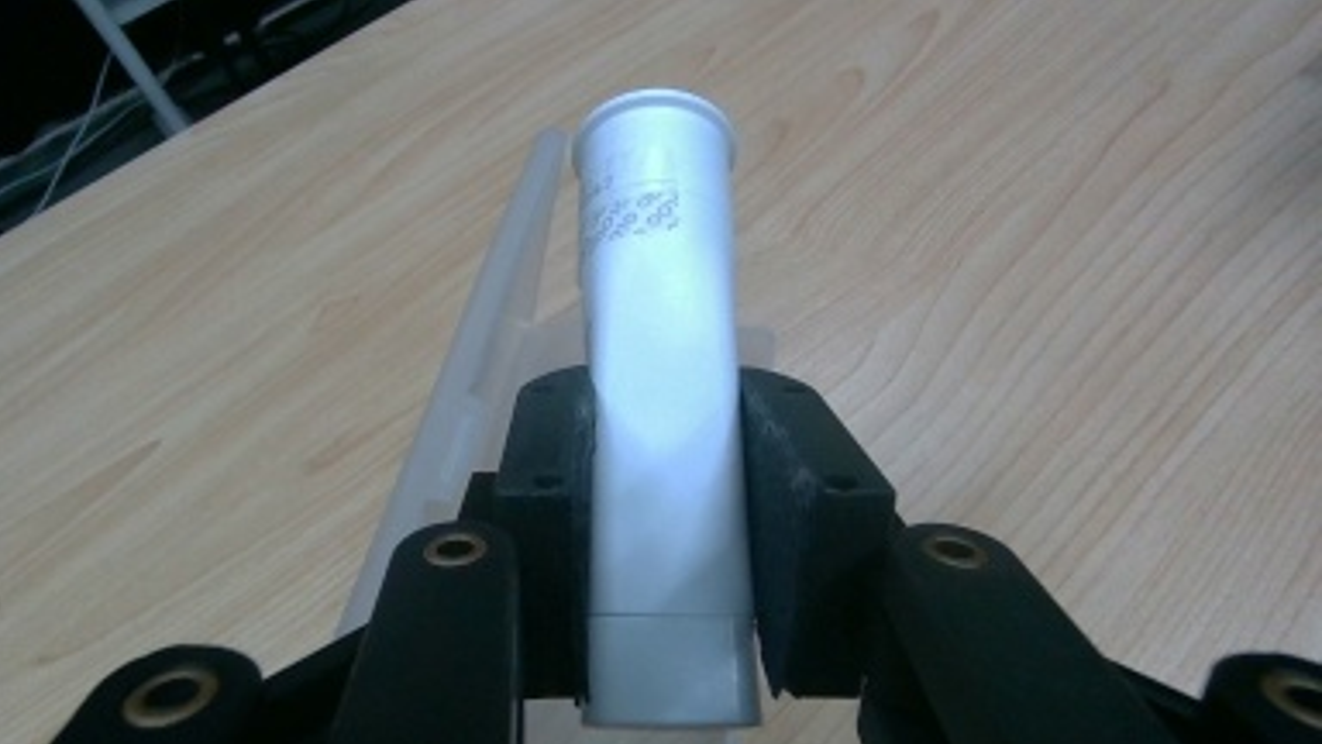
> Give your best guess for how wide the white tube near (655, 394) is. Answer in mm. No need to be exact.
19
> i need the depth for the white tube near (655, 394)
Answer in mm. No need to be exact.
99
